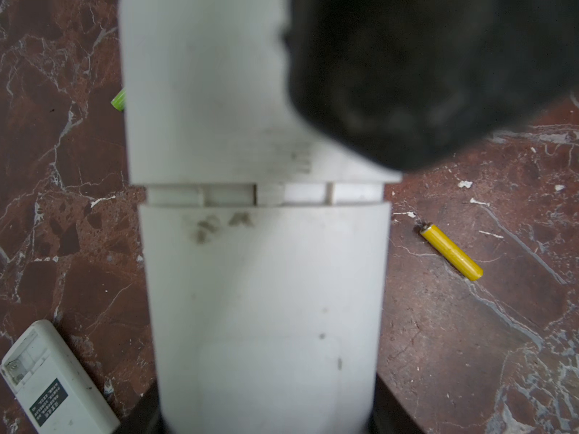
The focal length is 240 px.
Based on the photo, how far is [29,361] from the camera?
0.638 ft

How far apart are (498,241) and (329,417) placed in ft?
0.59

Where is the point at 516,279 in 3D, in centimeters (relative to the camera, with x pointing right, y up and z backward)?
(15.1, -3.9, -17.5)

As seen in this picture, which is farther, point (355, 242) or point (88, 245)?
point (88, 245)

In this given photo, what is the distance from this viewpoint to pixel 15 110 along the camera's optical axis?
0.23 m

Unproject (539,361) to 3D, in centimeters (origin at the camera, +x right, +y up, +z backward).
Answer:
(16.1, -8.7, -17.1)

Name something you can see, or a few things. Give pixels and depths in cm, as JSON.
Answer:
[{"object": "white remote control", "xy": [63, 387], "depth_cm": 18.7}]

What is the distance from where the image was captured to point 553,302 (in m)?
0.17

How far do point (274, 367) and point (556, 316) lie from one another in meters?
0.21

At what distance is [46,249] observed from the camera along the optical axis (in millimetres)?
215

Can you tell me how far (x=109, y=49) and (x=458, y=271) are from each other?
1.137 ft

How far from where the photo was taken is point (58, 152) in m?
0.22

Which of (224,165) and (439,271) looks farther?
(439,271)

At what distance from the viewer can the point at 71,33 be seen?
22.6 cm

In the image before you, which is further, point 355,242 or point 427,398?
point 427,398

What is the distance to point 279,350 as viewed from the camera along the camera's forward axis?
5.2 cm

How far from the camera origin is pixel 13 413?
210mm

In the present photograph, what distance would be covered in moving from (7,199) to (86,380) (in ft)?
0.61
